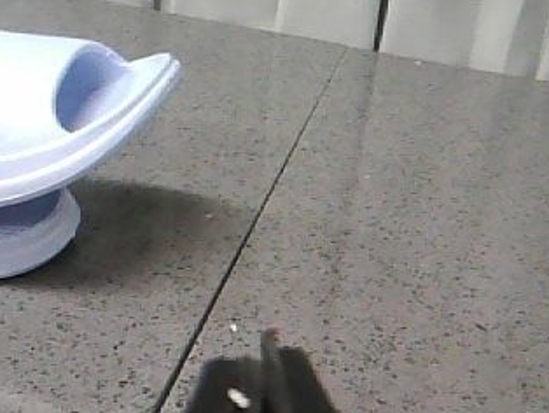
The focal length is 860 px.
(1) Is point (347, 408) farther from the camera than point (289, 137)? Answer yes or no.
Solution: no
(2) What depth would a depth sensor at the camera report for point (245, 322)? Answer in inches.
Solution: 15.4 inches
(3) Tell me the distance between point (256, 181) and point (245, 322). Answer in inches.
Solution: 5.3 inches
(4) Which one is closer up, point (210, 86) or point (256, 181)?
Solution: point (256, 181)
(5) Depth estimate for point (369, 147), please. Answer in inches.
Solution: 22.3 inches
